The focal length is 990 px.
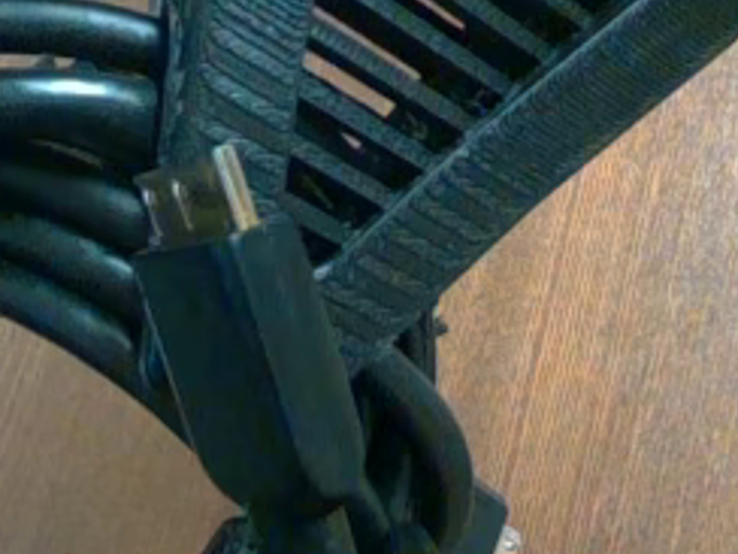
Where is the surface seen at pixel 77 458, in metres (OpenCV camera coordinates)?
(-0.137, 0.085, 0.461)

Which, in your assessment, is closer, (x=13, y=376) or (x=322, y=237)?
(x=322, y=237)

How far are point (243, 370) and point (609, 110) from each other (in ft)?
0.140

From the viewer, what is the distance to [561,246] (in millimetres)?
413

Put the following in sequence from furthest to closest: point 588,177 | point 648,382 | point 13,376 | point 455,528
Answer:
1. point 13,376
2. point 588,177
3. point 648,382
4. point 455,528

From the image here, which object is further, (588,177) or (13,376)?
(13,376)

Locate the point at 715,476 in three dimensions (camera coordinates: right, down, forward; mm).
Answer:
(126, 72, 364)

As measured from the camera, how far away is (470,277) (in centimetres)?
42.2

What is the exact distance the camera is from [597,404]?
1.270 feet

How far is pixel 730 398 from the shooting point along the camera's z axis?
37.0cm

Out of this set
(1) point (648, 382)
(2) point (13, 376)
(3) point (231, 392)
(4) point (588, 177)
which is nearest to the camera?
(3) point (231, 392)

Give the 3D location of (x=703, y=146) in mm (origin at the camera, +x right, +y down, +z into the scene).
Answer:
(138, -54, 406)

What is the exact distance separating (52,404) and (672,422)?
0.286m

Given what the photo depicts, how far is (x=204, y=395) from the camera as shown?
8.0 cm

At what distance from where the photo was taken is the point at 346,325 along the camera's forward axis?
0.092 metres

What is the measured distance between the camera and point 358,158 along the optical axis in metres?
0.091

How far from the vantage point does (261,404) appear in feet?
0.258

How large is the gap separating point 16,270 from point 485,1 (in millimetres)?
52

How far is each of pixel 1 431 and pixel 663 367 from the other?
31.3 centimetres

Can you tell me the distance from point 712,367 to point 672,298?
3.1 cm

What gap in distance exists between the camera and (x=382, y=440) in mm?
106

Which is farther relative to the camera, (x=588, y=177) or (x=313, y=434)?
(x=588, y=177)

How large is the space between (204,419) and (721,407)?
0.326 meters
